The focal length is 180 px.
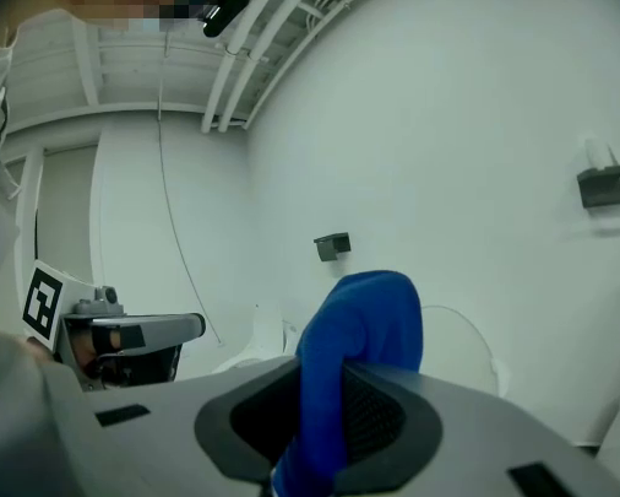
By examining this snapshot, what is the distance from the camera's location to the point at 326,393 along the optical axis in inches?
3.18

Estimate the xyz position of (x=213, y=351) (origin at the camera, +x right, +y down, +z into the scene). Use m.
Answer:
(-0.898, 0.922, 1.445)

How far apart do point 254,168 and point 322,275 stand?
134.9cm

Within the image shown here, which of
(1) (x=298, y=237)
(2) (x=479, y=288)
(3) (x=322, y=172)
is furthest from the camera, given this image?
(1) (x=298, y=237)

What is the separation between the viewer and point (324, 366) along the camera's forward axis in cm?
8.7

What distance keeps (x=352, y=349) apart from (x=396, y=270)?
74.9cm

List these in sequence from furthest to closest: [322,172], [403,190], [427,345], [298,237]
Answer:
[298,237]
[322,172]
[403,190]
[427,345]

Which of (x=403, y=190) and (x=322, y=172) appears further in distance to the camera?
(x=322, y=172)

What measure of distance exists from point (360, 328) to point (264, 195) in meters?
1.723

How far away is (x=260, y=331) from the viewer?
1199 millimetres

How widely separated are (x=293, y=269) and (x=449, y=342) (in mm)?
1164

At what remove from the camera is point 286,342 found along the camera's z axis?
1.033m

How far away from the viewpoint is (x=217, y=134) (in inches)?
70.11

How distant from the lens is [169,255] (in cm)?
140.4

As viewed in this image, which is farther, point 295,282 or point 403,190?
point 295,282

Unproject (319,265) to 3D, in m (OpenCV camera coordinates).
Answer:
(0.058, 0.109, 1.165)

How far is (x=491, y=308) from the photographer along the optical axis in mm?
443

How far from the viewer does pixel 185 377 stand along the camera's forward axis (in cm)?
125.1

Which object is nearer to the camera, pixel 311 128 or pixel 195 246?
pixel 311 128

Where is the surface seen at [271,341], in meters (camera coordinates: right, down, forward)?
(-0.256, 0.596, 1.093)

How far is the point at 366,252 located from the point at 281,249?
825mm

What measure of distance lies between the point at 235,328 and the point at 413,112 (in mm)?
1986

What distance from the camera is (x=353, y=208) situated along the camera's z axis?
909mm
